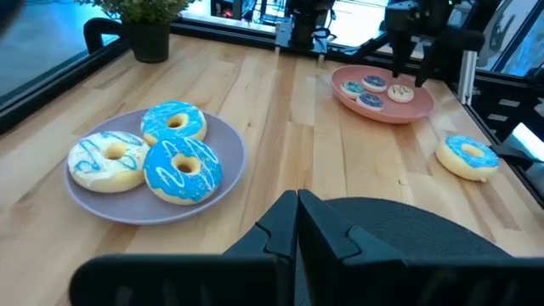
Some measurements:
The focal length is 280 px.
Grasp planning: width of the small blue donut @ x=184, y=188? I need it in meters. roughly 0.079 m
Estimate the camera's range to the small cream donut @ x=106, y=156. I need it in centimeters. roughly 30.0 cm
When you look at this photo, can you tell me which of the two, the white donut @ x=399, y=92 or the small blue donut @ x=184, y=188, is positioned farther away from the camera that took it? the white donut
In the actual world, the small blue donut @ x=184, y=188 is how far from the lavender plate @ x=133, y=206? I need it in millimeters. roughly 59 mm
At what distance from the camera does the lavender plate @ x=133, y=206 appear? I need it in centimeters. roughly 28.3 cm
